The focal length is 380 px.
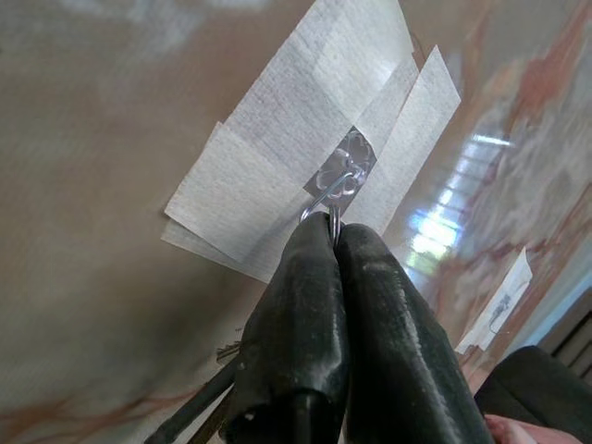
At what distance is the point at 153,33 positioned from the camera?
7.1 centimetres

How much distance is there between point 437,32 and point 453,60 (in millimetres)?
17

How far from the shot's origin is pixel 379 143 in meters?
0.129

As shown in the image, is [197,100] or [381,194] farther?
[381,194]

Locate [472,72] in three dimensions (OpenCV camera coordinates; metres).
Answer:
(0.071, -0.058, 0.147)

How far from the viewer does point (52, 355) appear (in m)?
0.086

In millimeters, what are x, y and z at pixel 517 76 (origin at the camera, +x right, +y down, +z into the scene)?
(105, -66, 172)

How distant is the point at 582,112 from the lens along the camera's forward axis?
25.5 centimetres

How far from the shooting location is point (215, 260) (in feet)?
0.341

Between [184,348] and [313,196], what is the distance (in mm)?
60

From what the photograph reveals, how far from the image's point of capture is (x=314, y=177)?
116 mm

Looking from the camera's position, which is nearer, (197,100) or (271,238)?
(197,100)

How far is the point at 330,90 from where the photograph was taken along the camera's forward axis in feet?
0.344

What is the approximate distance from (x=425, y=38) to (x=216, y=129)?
0.257ft

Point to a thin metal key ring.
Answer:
[332, 221]

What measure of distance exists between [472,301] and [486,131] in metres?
0.167

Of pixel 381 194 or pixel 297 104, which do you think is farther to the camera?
pixel 381 194

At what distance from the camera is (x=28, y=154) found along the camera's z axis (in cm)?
6.7
